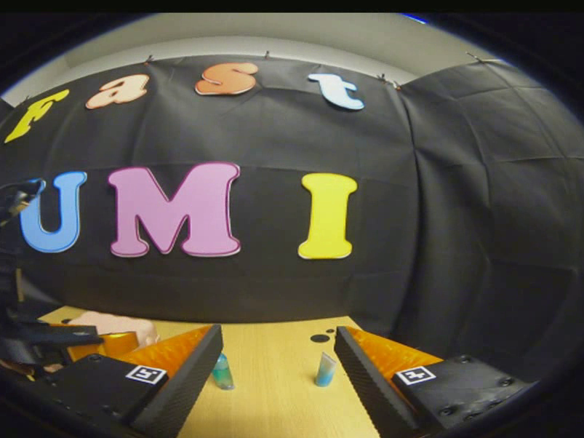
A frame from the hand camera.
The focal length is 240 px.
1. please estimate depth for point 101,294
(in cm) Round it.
about 53 cm
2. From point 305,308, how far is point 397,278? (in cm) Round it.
about 38 cm
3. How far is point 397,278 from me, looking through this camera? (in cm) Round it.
about 81 cm
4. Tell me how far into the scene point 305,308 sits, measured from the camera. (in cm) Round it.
about 71 cm
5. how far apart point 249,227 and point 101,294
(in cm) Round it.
about 57 cm
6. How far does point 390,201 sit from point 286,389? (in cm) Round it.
about 74 cm
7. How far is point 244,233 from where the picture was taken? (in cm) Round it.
about 65 cm
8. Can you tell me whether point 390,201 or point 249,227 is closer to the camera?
point 249,227
